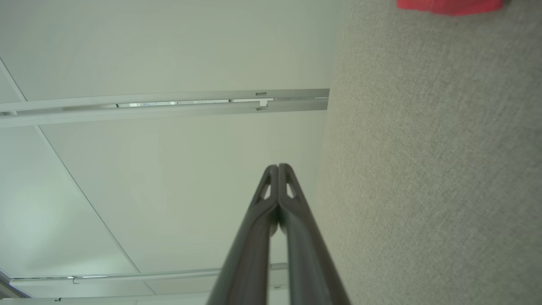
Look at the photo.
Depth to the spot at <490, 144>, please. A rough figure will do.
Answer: 118 mm
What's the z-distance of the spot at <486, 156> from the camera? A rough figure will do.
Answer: 121 mm
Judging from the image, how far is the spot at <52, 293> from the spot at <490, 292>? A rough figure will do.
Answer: 1706 mm
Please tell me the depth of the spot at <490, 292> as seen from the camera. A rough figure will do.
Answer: 121 mm
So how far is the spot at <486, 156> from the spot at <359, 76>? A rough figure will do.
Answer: 180 mm
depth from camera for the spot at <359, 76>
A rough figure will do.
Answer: 271 mm
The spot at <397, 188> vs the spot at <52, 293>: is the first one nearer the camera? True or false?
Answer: true
